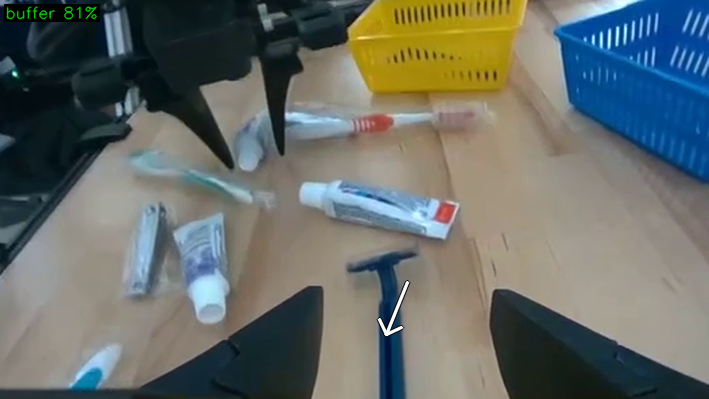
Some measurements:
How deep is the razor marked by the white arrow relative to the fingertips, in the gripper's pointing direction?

~8.5 cm.

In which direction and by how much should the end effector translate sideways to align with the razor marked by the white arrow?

0.6 cm left.

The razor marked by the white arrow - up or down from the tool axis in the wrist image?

Down.

